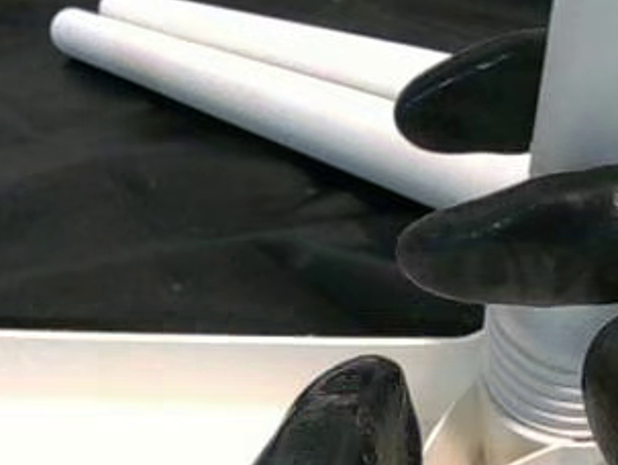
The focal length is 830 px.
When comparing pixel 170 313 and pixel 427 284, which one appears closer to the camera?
pixel 427 284

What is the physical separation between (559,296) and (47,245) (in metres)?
0.210

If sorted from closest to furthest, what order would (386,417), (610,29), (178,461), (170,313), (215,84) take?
(386,417)
(610,29)
(178,461)
(170,313)
(215,84)

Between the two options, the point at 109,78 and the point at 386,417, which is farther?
the point at 109,78

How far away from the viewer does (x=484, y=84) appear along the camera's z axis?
20.9cm

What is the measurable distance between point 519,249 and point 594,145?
2.5 cm

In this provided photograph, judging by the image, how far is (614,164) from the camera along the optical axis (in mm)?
149

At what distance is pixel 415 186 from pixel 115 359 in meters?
0.118

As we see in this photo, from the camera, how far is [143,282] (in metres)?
0.285

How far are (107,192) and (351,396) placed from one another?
25.8cm

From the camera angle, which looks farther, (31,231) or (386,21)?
(386,21)

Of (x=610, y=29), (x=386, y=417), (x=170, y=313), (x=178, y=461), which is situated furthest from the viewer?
(x=170, y=313)

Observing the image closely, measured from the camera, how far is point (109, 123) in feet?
1.213

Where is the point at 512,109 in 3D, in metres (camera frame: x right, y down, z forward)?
(0.053, -0.032, 0.210)

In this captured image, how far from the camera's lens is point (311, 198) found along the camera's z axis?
12.11 inches

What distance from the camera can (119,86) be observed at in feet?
1.294

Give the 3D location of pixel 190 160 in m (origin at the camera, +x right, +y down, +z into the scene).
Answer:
(-0.046, -0.028, 0.340)

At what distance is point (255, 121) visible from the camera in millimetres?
342

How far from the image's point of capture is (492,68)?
0.675ft

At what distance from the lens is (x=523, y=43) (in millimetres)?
201

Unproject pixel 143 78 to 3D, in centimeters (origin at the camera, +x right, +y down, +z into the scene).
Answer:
(-7.2, -6.8, 38.5)
